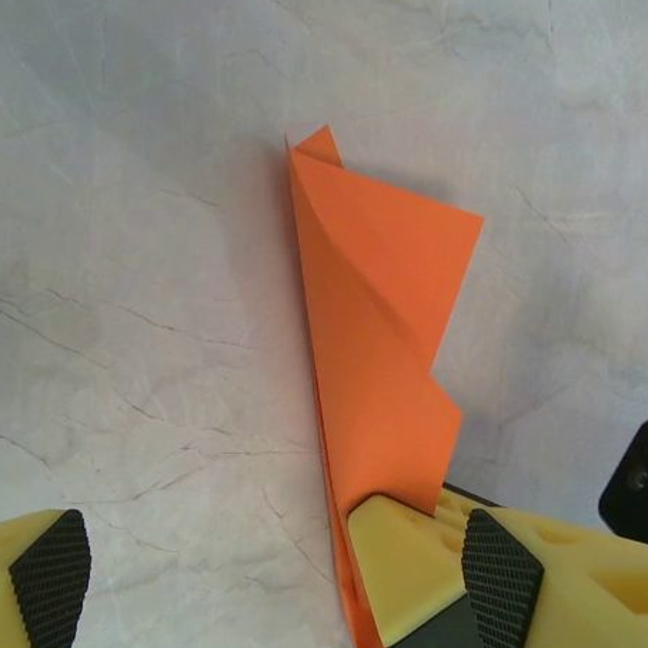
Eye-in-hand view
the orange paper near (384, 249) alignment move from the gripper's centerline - right 4 cm, up 1 cm
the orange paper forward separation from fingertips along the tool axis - 11 cm
